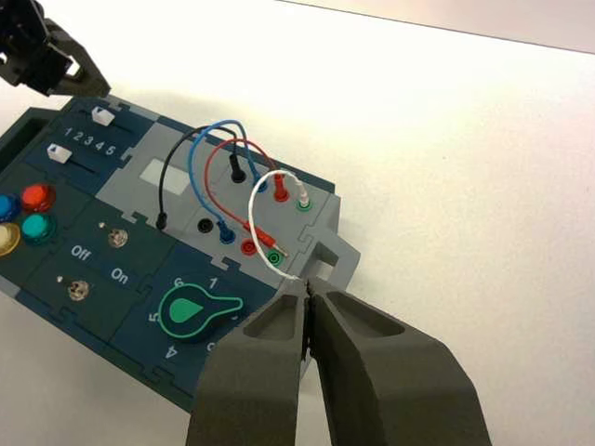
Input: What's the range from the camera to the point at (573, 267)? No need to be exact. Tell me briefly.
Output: Somewhere near 0.40 m.
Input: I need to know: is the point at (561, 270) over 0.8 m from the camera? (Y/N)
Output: N
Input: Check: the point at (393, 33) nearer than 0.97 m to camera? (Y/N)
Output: Y
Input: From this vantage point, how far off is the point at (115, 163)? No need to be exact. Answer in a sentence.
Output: I'd estimate 0.38 m.
